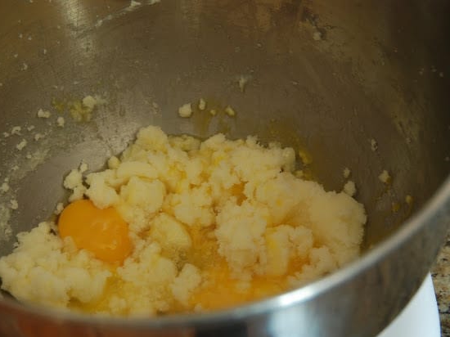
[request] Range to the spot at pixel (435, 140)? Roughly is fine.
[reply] 14 inches
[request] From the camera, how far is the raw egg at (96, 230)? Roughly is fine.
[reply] 16 inches
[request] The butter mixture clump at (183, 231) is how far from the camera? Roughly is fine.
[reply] 17 inches
